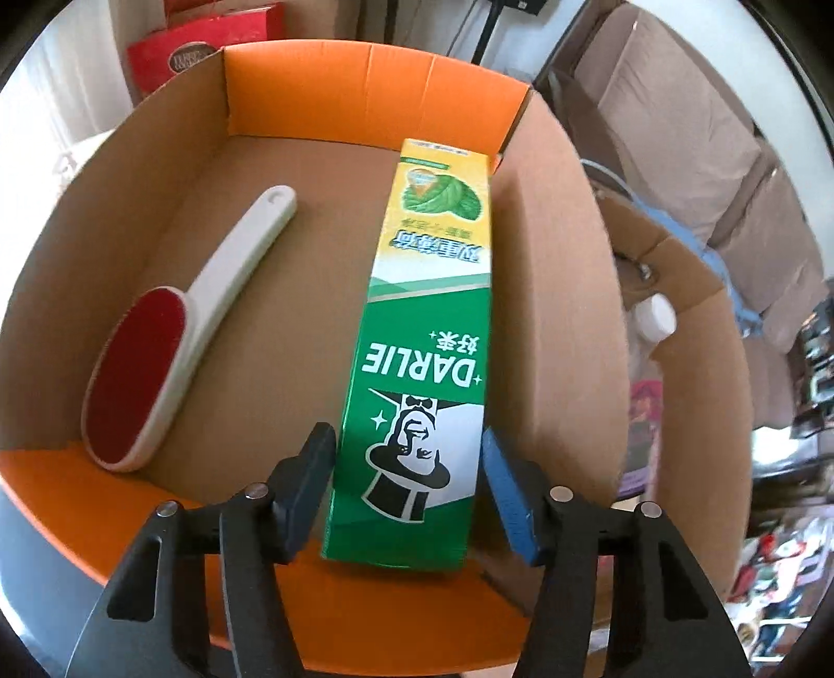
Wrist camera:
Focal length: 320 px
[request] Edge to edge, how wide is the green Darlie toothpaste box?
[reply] About 5.2 cm
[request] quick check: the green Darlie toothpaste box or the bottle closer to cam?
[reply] The green Darlie toothpaste box
